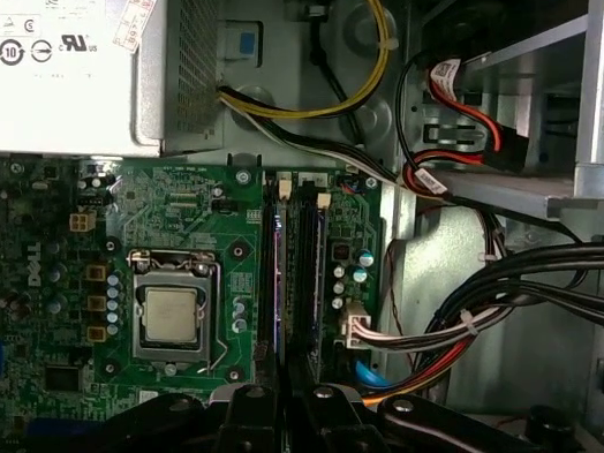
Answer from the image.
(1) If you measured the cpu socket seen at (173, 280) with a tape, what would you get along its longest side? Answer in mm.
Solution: 66
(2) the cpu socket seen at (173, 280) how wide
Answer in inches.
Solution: 1.8
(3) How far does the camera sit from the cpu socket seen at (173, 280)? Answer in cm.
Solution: 26.2
